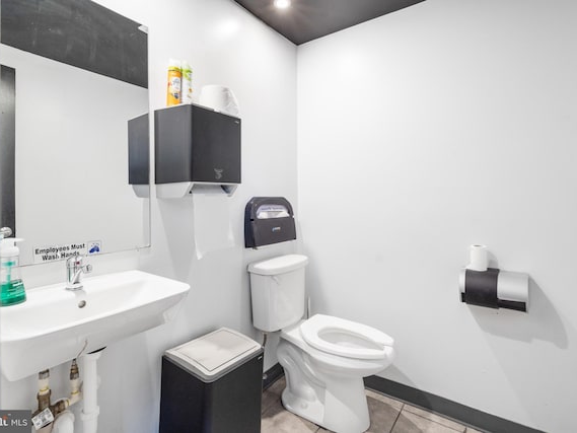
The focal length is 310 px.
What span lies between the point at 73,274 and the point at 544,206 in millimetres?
2028

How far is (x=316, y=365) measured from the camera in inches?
65.5

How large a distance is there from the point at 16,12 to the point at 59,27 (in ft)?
0.39

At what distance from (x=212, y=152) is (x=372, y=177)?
107 cm

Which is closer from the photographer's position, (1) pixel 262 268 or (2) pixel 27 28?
(2) pixel 27 28

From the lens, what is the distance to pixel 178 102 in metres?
1.38

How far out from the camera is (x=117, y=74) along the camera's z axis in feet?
4.14

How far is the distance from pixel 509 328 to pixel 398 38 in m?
1.73

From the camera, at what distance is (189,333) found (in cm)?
153

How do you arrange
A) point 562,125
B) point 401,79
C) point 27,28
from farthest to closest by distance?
point 401,79
point 562,125
point 27,28

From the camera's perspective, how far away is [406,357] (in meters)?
1.91

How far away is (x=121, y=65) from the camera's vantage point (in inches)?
49.9

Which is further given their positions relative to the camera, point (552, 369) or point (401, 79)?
point (401, 79)

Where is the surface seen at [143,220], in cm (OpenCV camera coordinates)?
(-61, 2, 132)

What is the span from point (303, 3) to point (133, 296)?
70.0 inches

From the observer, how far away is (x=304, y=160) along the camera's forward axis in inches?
90.1

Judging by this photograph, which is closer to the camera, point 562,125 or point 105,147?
point 105,147

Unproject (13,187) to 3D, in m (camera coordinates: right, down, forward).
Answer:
(-0.88, -0.09, 1.00)

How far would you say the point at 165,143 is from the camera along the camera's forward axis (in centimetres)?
134

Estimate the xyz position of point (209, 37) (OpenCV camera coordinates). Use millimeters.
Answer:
(-408, -926, 1613)

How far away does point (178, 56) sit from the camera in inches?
57.5

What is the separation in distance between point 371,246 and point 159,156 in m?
1.35

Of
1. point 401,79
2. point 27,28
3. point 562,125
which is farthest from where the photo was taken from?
point 401,79
